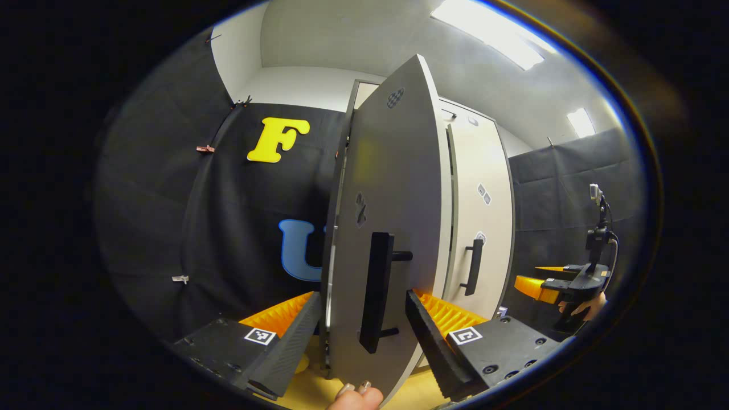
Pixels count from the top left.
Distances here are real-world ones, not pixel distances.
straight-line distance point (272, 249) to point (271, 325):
31.6 in.
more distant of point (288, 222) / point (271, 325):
Point (288, 222).
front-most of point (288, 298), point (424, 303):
Point (424, 303).
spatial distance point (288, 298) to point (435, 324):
35.8 in.
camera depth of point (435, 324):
3.3 in.
